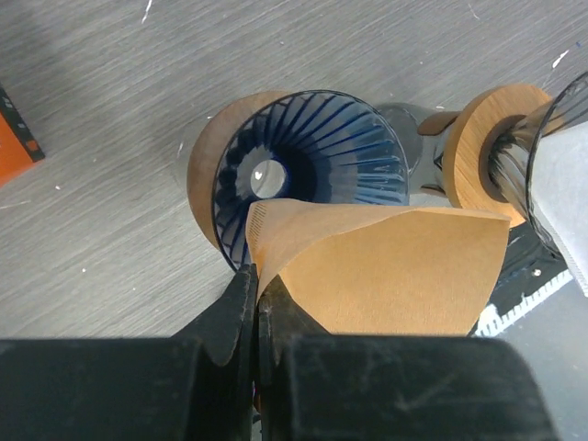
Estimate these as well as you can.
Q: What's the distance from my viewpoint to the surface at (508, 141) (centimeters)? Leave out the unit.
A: 26.8
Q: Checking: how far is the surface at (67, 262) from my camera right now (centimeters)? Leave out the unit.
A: 32.1
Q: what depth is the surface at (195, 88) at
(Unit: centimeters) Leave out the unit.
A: 33.0
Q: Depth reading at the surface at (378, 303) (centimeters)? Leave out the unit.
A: 16.4
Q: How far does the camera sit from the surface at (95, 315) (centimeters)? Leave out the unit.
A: 33.9
